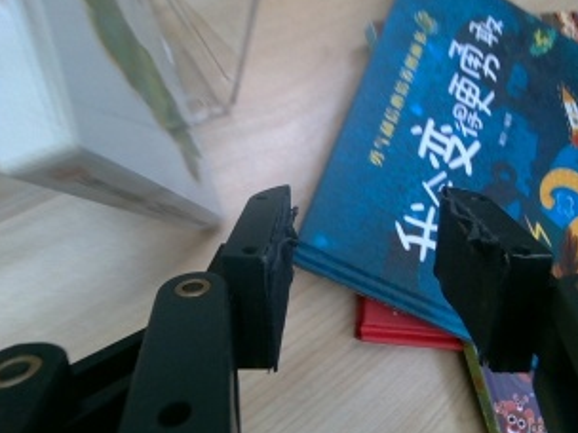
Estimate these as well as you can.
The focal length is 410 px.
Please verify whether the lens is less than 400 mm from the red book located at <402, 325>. Yes
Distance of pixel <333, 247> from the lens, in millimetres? 197
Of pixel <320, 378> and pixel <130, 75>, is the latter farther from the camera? No
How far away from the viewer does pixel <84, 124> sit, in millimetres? 89
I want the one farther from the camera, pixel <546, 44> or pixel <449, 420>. pixel <546, 44>
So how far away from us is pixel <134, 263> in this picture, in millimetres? 205
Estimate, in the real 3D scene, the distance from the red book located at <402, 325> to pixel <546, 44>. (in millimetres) 208
